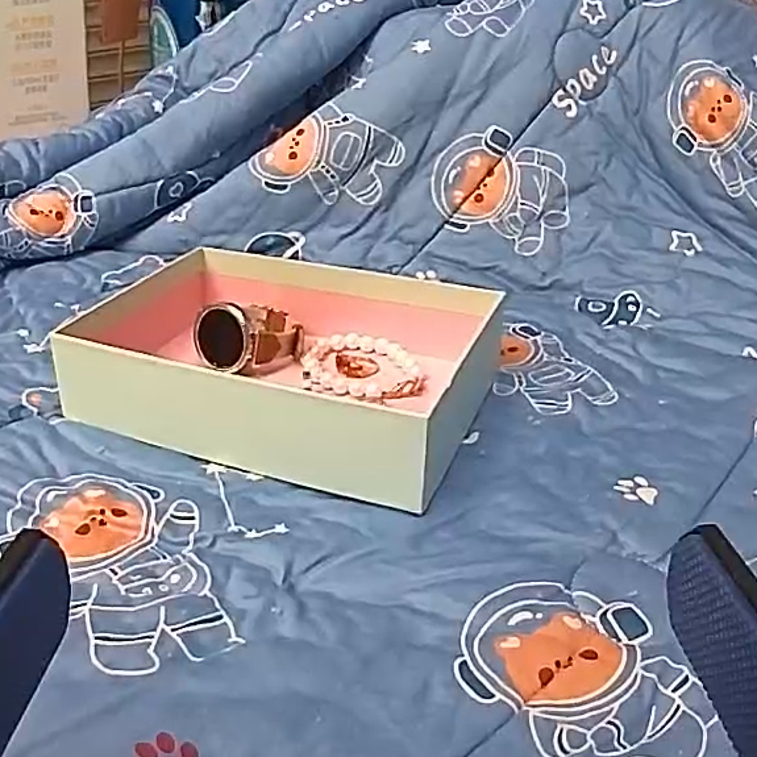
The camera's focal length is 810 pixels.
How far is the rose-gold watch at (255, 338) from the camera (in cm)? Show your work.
Real size ≈ 6.0 cm
Edge pixels: (195, 338), (300, 338)
Size in the image = 300 - 195 = 105 px
Depth = focal length · real size / size in the image = 810 · 6.0 / 105 = 46.3 cm
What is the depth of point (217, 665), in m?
0.254
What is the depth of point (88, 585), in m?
0.286
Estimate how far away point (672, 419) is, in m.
0.413
